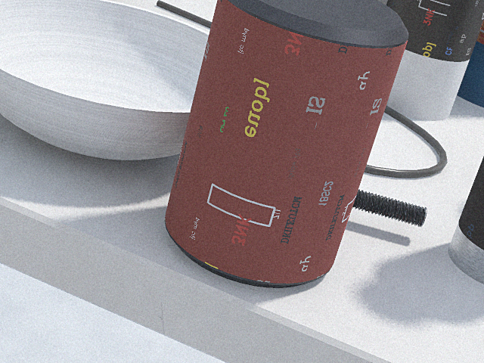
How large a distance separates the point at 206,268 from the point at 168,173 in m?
0.083

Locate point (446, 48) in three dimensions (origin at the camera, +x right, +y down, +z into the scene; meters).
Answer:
(0.123, -0.080, 0.608)

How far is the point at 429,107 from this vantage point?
0.625 m

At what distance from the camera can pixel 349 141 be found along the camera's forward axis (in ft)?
1.235

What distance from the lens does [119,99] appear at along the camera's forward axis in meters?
0.526

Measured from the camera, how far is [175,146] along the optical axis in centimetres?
44.6

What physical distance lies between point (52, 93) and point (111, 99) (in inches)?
4.33

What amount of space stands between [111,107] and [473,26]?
0.281 metres

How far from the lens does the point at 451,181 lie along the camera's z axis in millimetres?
550

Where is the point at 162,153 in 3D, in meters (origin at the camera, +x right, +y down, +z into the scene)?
(-0.036, -0.013, 0.449)

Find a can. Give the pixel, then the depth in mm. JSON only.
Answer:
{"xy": [281, 134], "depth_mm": 368}

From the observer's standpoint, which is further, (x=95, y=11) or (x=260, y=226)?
(x=95, y=11)

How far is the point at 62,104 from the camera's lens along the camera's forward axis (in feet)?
1.365

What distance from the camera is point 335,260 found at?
17.15 inches

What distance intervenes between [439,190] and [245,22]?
0.693 ft

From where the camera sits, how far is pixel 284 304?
0.393m

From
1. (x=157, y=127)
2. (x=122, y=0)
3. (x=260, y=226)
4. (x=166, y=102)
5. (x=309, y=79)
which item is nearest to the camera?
(x=309, y=79)

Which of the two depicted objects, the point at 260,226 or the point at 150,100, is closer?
the point at 260,226
